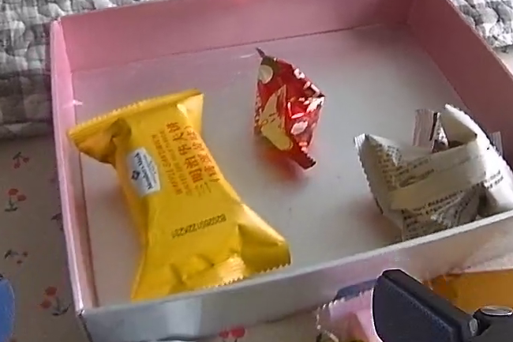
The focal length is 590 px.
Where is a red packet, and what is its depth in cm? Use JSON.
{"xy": [285, 116], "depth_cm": 30.4}
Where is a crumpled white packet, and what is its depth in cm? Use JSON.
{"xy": [431, 183], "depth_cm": 26.4}
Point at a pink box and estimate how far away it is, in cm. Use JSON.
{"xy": [68, 144], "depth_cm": 29.5}
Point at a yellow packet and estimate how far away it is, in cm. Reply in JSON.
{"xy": [186, 199], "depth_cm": 25.9}
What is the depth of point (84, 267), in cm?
25.3
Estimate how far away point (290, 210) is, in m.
0.303
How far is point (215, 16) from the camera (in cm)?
37.4
